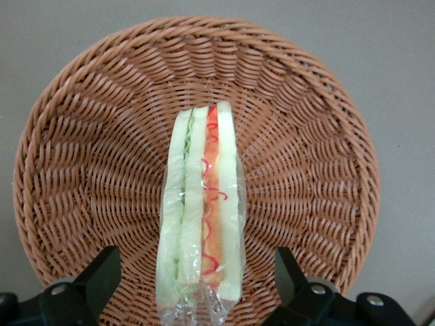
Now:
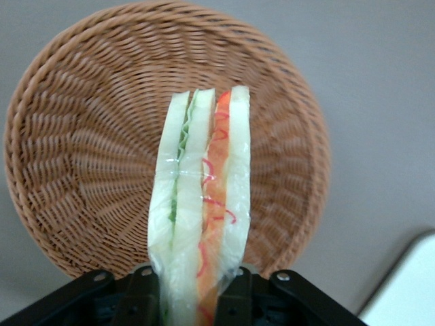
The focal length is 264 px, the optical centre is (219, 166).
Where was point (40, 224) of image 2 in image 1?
[40, 241]
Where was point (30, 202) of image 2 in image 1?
[34, 214]
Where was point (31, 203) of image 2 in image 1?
[35, 215]
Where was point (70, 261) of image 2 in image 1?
hidden
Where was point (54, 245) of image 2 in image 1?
[52, 268]
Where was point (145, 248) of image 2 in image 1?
[151, 280]
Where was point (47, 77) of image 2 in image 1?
[86, 78]
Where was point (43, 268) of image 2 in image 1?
[27, 290]
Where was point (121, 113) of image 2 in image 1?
[153, 128]
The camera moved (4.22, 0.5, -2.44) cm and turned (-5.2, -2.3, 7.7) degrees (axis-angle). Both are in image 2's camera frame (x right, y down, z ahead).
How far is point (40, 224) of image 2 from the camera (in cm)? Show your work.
Same point in image 1: (40, 241)
Lens distortion: small
With the camera's turn undone = (40, 241) rotated by (5.2, 2.3, -7.7) degrees = (69, 236)
Disparity in x = 69 − 40 = 29 px
Pixels from centre = 69 − 219 = -150 px
Depth = (focal length × move right − pixels from centre × move ahead) / disparity = (264 × 4.22 − (-150) × (-2.44)) / 29 = (1114.08 − 366) / 29 = 748.08 / 29 = 25.8 cm
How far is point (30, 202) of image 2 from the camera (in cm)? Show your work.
Same point in image 1: (34, 214)
Lens distortion: small
With the camera's turn undone = (34, 214) rotated by (5.2, 2.3, -7.7) degrees = (58, 211)
Disparity in x = 58 − 30 = 28 px
Pixels from centre = 58 − 219 = -161 px
Depth = (focal length × move right − pixels from centre × move ahead) / disparity = (264 × 4.22 − (-161) × (-2.44)) / 28 = (1114.08 − 392.84) / 28 = 721.24 / 28 = 25.8 cm
